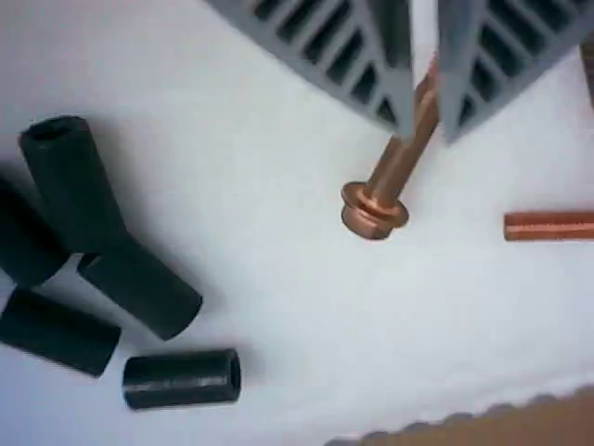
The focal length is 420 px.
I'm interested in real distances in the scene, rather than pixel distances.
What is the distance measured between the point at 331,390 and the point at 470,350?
0.074 metres

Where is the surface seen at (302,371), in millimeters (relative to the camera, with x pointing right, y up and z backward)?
(3, -76, -217)

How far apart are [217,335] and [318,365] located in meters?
0.055

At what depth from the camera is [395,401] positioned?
0.693 feet

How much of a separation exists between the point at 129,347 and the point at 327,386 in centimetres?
10.5

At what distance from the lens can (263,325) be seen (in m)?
0.217

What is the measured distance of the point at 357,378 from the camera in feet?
0.706

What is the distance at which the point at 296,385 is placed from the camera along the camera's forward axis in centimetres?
21.5

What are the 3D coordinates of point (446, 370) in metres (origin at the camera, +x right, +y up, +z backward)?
(0.077, -0.075, -0.215)

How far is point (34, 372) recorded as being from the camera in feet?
0.708

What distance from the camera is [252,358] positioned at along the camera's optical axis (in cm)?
21.8

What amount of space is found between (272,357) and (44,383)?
0.117 m

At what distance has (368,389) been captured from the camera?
214mm

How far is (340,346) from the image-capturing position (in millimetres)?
217
